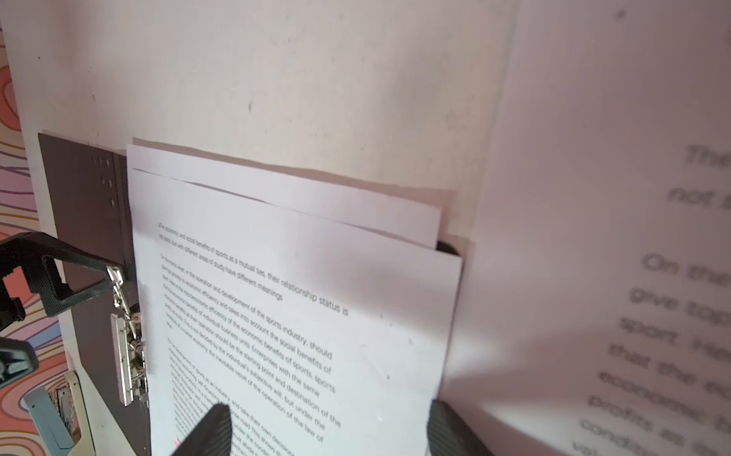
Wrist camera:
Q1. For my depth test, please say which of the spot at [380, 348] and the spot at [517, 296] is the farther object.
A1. spot at [380, 348]

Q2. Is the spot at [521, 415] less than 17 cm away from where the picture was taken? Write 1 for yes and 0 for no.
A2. 1

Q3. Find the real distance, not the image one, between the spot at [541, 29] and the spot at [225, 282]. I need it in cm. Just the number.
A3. 15.2

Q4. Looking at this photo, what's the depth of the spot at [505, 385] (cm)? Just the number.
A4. 8.8

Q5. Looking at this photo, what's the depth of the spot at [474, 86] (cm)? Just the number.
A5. 8.2

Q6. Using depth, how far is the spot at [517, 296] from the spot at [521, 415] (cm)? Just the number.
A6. 3.1

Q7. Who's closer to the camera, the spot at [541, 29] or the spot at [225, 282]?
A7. spot at [541, 29]

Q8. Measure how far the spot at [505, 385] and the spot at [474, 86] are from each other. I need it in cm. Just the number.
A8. 7.4

